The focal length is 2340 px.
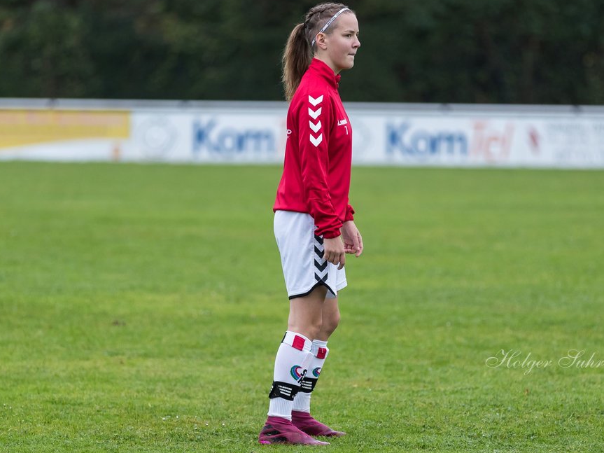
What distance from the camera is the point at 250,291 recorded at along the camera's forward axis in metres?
22.0

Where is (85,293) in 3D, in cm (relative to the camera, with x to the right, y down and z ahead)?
(-197, 60, 2124)

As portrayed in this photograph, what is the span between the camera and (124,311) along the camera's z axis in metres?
19.5

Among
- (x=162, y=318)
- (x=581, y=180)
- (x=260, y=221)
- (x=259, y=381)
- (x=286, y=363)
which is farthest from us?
(x=581, y=180)

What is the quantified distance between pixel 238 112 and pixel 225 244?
28.8 metres

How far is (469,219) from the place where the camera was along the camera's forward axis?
1365 inches

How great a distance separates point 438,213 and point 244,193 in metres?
6.89

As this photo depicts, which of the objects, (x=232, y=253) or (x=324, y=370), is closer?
(x=324, y=370)

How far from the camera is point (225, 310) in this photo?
19.9m

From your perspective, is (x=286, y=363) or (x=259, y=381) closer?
(x=286, y=363)

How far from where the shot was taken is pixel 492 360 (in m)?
15.7

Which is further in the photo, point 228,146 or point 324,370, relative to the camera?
point 228,146

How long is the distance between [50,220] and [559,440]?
72.0 feet

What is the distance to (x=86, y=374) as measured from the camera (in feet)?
48.4

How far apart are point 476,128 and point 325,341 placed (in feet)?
150

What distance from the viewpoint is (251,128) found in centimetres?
5721

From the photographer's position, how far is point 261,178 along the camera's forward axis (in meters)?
49.0

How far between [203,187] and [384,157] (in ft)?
43.1

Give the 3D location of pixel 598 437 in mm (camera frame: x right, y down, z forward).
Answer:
(1477, 1049, 11645)

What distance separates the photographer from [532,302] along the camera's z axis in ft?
67.5

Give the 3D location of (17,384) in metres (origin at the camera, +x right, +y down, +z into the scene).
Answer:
(-1.70, 0.95, 14.06)

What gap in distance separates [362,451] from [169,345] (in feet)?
19.2

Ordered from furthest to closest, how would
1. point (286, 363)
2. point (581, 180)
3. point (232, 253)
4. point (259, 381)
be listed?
point (581, 180), point (232, 253), point (259, 381), point (286, 363)
